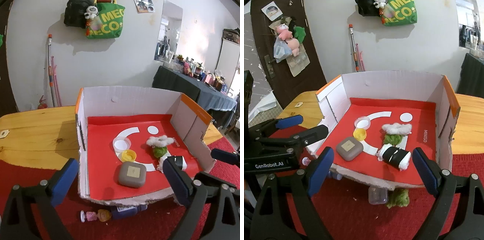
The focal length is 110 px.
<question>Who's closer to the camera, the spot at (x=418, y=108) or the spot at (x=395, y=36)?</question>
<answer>The nearer one is the spot at (x=418, y=108).</answer>
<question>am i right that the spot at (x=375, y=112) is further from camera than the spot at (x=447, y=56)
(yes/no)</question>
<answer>No.</answer>
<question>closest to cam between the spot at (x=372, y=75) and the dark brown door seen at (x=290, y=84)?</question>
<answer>Looks like the spot at (x=372, y=75).</answer>
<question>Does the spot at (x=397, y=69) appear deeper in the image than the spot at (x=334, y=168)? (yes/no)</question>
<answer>Yes.</answer>
